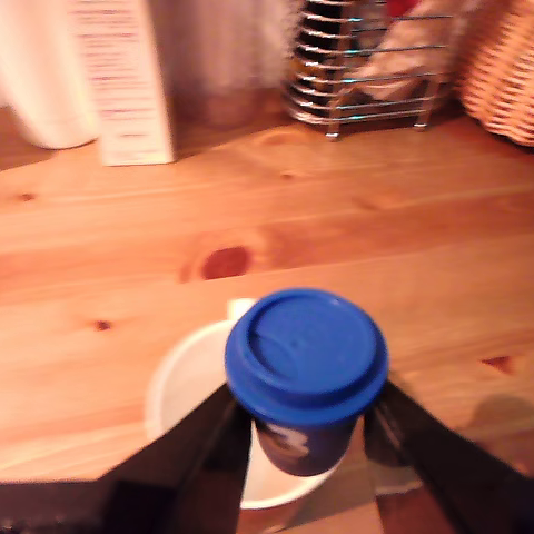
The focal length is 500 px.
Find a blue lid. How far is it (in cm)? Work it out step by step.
Pixel: (306, 355)
Opposite edges: (226, 358), (386, 358)
Apparent size = 386 - 226 = 160 px
Actual size: about 3.4 cm
Distance = focal length * actual size / apparent size = 500 * 3.4 / 160 = 10.6 cm
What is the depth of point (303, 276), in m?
0.35
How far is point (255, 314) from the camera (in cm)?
11.0
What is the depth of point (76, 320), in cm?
31.9
